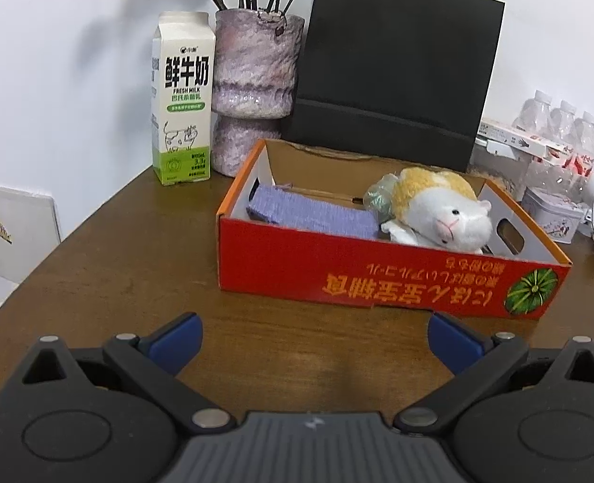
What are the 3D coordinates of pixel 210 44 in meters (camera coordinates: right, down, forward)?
(-0.112, -0.245, 0.387)

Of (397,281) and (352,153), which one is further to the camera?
(352,153)

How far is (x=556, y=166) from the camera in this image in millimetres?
486

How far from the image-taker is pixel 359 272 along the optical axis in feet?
0.89

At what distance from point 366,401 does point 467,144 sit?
14.64 inches

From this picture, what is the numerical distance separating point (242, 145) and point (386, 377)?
364mm

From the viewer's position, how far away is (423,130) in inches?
17.13

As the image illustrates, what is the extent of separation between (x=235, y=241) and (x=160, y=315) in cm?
8.3

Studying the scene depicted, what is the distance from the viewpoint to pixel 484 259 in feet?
0.85

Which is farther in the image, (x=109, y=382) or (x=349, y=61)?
(x=349, y=61)

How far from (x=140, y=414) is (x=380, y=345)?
0.750 feet

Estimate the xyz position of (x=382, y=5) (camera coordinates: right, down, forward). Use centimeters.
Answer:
(10.5, -29.8, 36.7)

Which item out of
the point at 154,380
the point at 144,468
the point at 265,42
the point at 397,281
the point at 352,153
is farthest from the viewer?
the point at 352,153

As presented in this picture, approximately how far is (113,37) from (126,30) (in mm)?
32

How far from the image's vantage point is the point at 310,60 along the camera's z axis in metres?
0.41

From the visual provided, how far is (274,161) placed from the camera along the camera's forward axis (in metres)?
0.46

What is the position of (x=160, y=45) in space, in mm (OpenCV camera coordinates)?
(-168, -234, 358)

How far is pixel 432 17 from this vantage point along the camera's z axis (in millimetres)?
361

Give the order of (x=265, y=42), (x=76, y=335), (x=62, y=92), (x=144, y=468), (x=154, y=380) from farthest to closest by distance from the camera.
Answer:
(x=62, y=92) → (x=265, y=42) → (x=76, y=335) → (x=154, y=380) → (x=144, y=468)

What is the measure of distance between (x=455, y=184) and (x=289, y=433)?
33.2 cm

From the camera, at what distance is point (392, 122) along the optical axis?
1.436 feet

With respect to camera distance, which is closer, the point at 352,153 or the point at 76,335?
the point at 76,335

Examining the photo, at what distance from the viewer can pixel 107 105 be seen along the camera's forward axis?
1.880 ft
